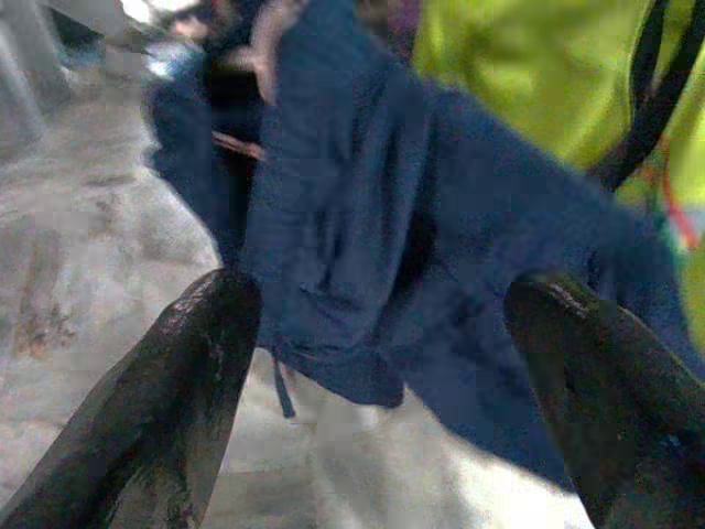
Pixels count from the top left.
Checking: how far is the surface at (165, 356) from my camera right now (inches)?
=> 2.6
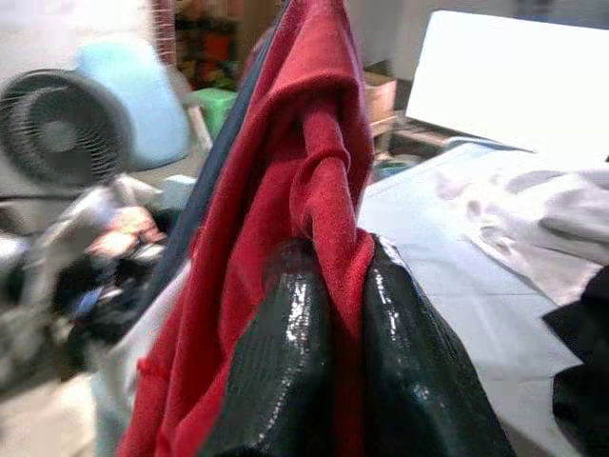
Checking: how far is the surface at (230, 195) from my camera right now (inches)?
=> 4.2
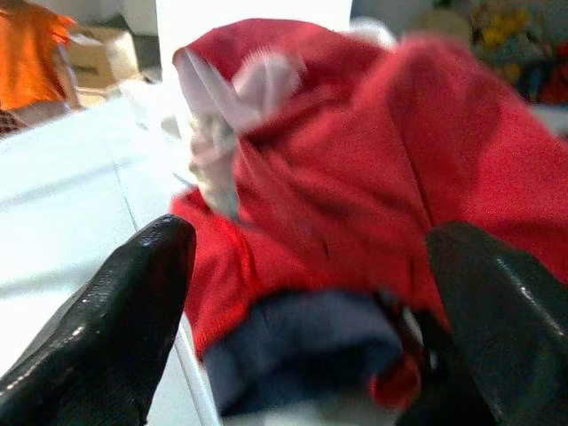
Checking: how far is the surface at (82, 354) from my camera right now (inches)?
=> 2.2
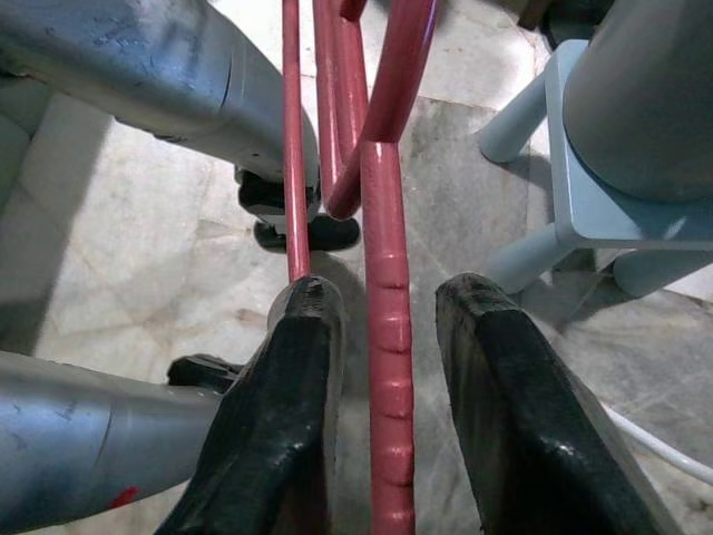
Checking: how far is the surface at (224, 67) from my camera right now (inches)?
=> 11.3
